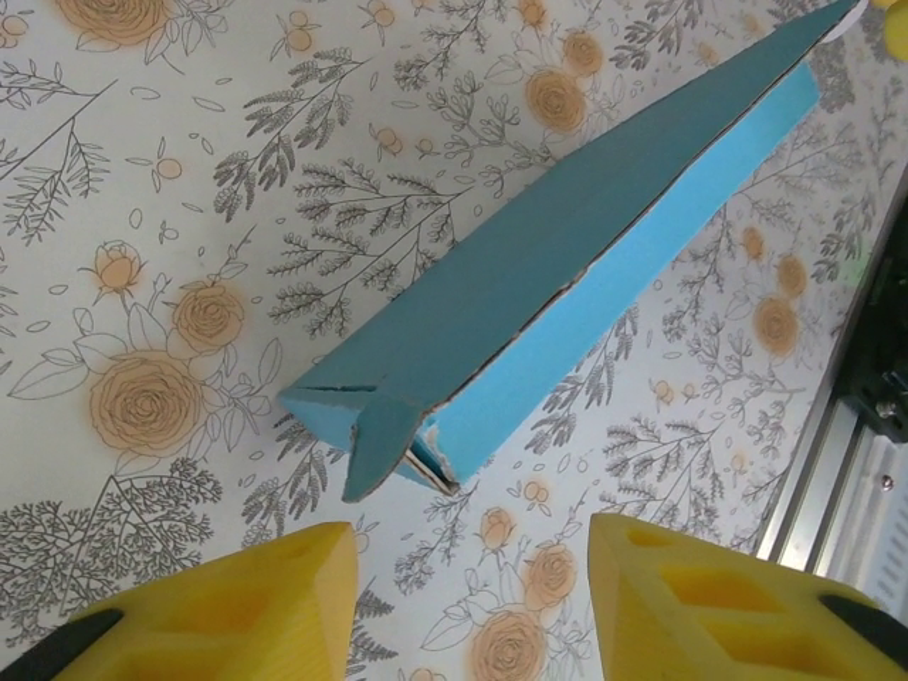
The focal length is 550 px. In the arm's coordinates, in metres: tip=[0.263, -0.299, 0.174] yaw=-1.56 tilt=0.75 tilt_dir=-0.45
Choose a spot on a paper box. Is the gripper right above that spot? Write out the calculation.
Paper box: pixel (427, 389)
Where the gripper would land: (328, 490)
Error right in the picture ≈ 0.000 m
Error up in the picture ≈ 0.028 m
Picture right, in the arm's axes = (cos(yaw), sin(yaw)) = (cos(-1.56), sin(-1.56)) = (0.011, -1.000)
Picture up, in the arm's axes = (-sin(yaw), cos(yaw)) = (1.000, 0.011)
Move = error right · picture right + error up · picture up = 0.000 · (0.011, -1.000) + 0.028 · (1.000, 0.011) = (0.028, 0.000) m
New position = tip + move = (0.263, -0.299) + (0.028, 0.000) = (0.291, -0.299) m
Length of the move = √(0.028² + 0.000²) = 0.028 m
Lined up (within 0.02 m)? 0.028 ≥ 0.02, so no
